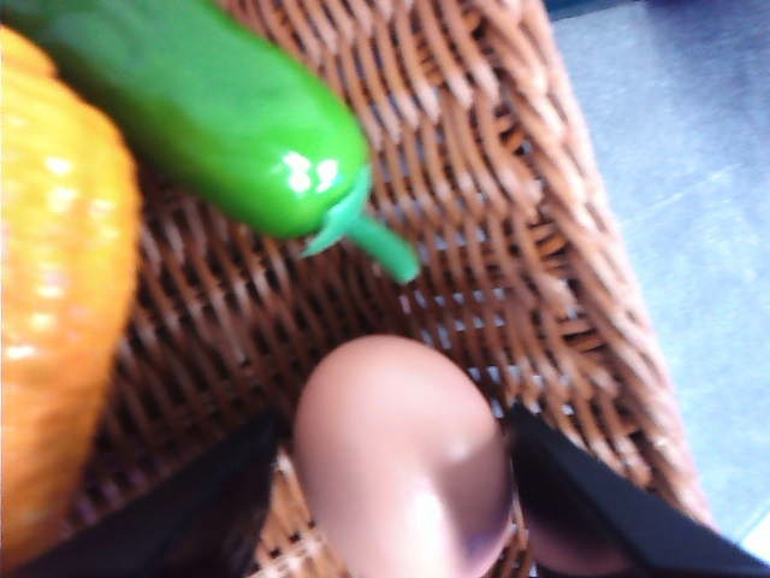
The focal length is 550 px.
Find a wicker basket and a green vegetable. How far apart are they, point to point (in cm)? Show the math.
Wicker basket: at (507, 182), depth ≈ 10.8 cm
Green vegetable: at (217, 108), depth ≈ 9.1 cm
Gap across the image ≈ 5.2 cm
Depth gap = 10.8 - 9.1 = 1.7 cm
Straight-line distance = sqrt(gap across the image^2 + depth gap^2) = sqrt(5.2^2 + 1.7^2) = 5.5 cm
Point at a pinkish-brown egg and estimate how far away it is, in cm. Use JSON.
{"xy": [397, 465], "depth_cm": 9.7}
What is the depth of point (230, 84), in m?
0.092
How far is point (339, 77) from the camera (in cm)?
11.9
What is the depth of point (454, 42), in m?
0.104
